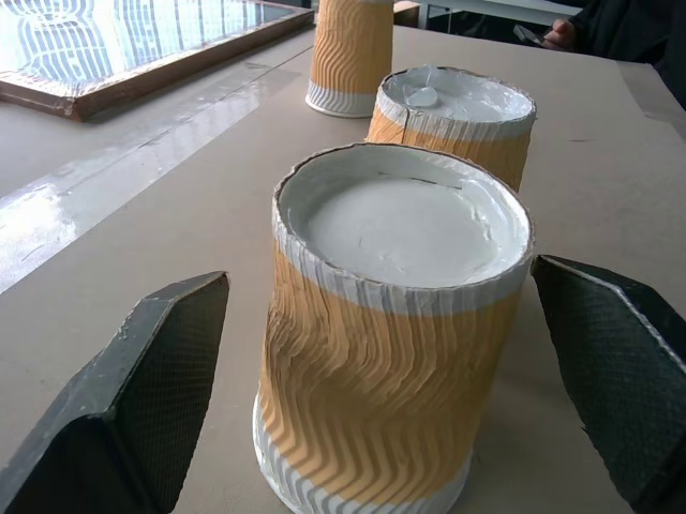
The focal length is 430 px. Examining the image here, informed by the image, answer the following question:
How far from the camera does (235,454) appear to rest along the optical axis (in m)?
0.126

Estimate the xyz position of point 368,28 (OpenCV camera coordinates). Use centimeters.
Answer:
(1.7, -16.7, 30.3)

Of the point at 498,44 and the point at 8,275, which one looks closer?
the point at 8,275

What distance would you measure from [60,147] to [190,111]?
96 millimetres

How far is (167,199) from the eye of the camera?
9.14 inches

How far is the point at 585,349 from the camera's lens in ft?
0.264

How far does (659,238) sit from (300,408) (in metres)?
0.240

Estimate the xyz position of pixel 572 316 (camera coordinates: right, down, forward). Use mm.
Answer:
(46, 12, 85)

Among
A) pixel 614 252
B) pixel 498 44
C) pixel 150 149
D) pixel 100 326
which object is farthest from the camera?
pixel 498 44

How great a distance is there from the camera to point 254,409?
13.5 centimetres

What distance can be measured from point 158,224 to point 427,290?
17.9 cm

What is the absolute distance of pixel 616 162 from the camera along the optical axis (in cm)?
31.1

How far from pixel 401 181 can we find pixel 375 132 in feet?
0.153

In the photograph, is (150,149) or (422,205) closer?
(422,205)

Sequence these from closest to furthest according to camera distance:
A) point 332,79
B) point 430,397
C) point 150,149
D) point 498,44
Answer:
point 430,397 → point 150,149 → point 332,79 → point 498,44

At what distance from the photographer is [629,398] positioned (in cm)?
6.7

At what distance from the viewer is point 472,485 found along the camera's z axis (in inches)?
4.76

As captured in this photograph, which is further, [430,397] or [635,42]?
[635,42]

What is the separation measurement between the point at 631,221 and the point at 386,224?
0.224m

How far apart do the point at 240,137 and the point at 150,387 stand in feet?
0.861

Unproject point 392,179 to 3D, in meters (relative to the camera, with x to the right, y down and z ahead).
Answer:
(0.013, -0.021, 0.110)

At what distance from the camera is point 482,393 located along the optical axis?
3.71 inches

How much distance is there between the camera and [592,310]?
78mm
